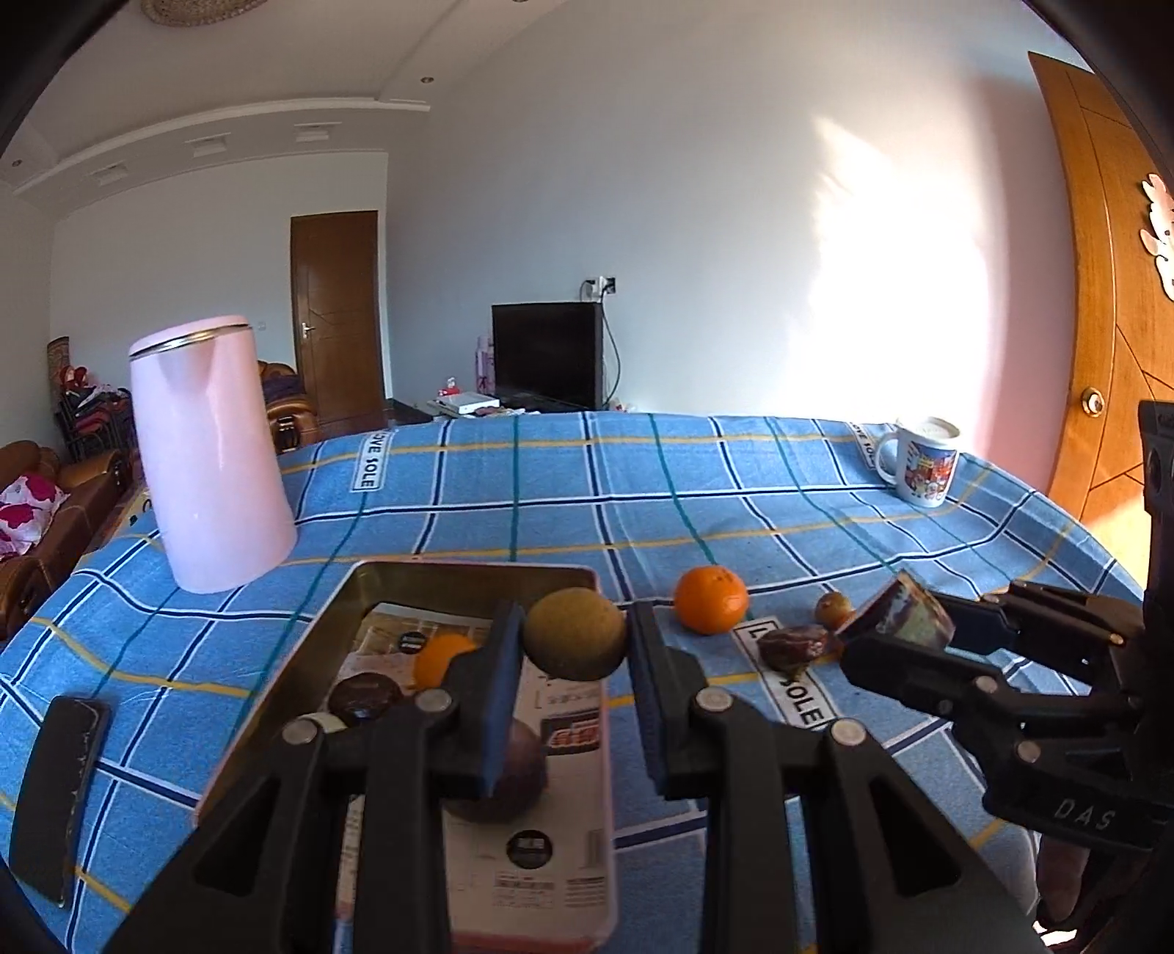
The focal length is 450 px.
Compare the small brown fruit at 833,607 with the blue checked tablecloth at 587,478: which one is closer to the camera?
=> small brown fruit
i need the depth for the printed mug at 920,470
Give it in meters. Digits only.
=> 0.418
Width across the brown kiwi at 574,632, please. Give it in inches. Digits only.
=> 1.0
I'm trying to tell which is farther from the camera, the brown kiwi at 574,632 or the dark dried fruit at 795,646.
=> dark dried fruit
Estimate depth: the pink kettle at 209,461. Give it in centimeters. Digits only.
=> 25.9
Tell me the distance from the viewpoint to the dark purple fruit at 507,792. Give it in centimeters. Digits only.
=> 13.4
